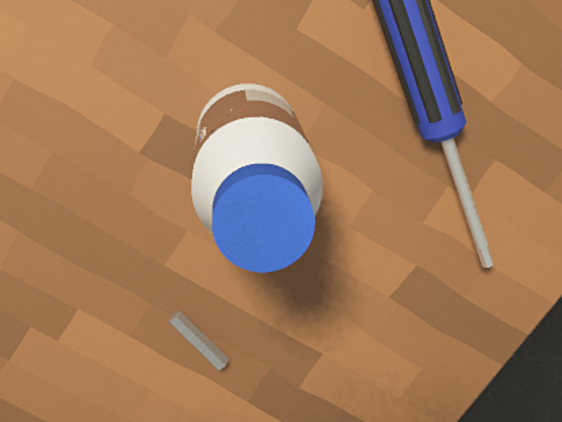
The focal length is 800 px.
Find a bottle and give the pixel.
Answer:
(255, 178)

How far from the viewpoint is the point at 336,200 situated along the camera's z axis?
0.353m

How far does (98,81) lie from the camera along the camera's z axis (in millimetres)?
328

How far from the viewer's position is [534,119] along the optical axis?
0.348 m

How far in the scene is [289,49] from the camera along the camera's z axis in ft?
1.084

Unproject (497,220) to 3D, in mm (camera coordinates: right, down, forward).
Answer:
(97, 4, 362)

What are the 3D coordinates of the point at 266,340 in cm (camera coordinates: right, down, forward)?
(-0.7, 6.1, 37.2)

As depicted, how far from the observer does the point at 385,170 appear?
0.350m

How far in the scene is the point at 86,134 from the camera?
13.17 inches

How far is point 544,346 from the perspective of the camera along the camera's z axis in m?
1.437

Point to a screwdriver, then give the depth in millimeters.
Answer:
(423, 66), 317 millimeters

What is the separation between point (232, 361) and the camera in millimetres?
374
